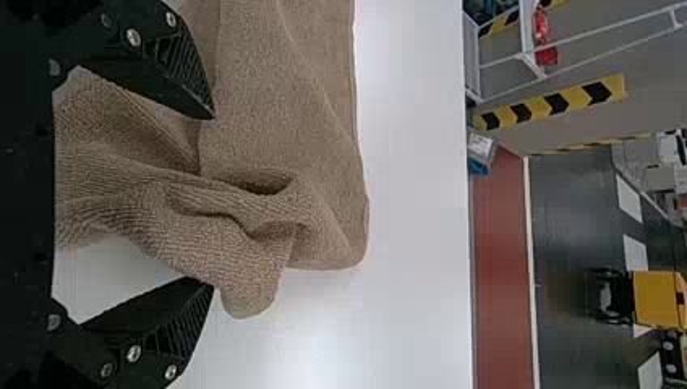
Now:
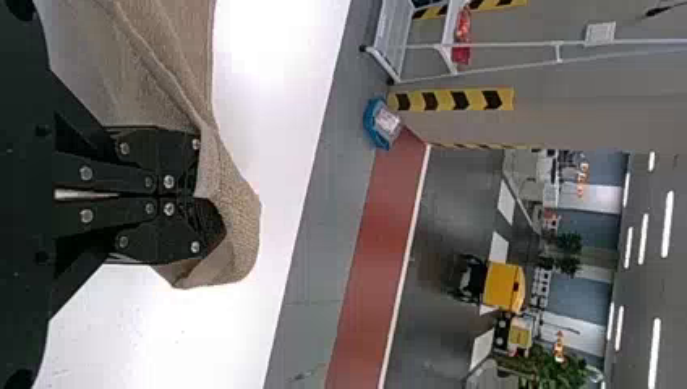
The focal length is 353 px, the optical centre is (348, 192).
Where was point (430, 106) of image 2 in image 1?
[522, 117]
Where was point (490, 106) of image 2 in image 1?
[595, 100]
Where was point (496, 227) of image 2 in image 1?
[625, 230]
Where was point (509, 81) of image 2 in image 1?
[615, 67]
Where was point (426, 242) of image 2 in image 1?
[549, 263]
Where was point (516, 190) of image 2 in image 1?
[636, 183]
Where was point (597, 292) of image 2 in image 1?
out of view
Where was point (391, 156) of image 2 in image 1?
[490, 179]
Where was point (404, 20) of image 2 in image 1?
[471, 43]
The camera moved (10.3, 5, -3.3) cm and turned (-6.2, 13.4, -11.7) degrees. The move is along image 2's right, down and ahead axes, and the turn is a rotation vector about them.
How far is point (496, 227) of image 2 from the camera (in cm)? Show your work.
Same point in image 1: (625, 230)
Lens distortion: small
With the camera's turn undone = (625, 230) rotated by (6.2, -13.4, 11.7) degrees = (501, 229)
Shift in x = 501 - 496 = 5 px, too small to triangulate
Depth by eye ≈ 630.6 cm
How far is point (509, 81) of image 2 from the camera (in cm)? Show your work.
Same point in image 1: (615, 67)
Lens distortion: small
With the camera's turn undone = (615, 67) rotated by (6.2, -13.4, 11.7) degrees = (530, 87)
Shift in x = 530 - 509 = 21 px
Pixels from centre = 530 - 348 = 182 px
Depth = (focal length · move right - pixels from centre · move ahead) / shift = (353 · 10.3 - 182 · (-3.3)) / 21 = (3635.9 - (-600.6)) / 21 = 4236.5 / 21 = 201.7 cm
